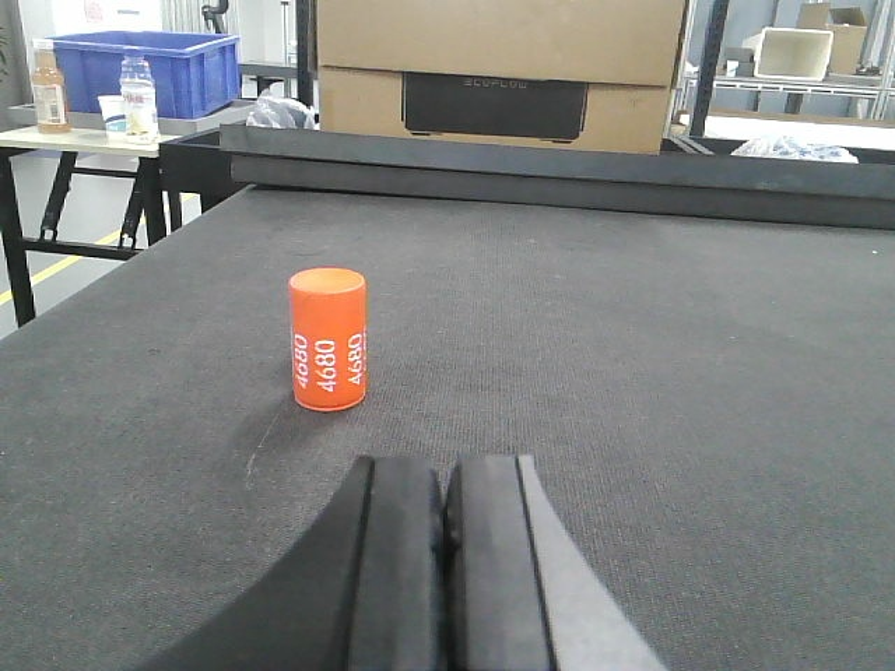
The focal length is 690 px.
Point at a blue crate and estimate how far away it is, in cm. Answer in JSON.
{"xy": [193, 66], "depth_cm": 147.6}
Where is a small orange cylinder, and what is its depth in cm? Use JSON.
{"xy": [327, 297], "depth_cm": 39.3}
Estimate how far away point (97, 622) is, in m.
0.273
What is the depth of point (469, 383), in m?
0.464
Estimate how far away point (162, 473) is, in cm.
36.0
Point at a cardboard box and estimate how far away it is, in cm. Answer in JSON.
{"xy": [529, 73], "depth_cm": 87.9}
